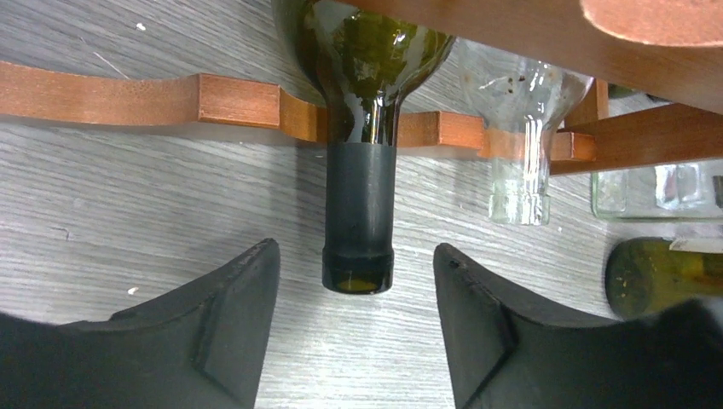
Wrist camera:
Along the gripper's pointing direction, would the wine bottle at x=367, y=55 lie beyond a 80 millimeters advance? -> nope
how much do we shift the wrist sideways to center the fingers on the wine bottle at x=367, y=55
[mm] Reply in plain English. -> Seen from the wrist camera, the wine bottle at x=367, y=55 is offset from the fingertips by 5 millimeters to the right.
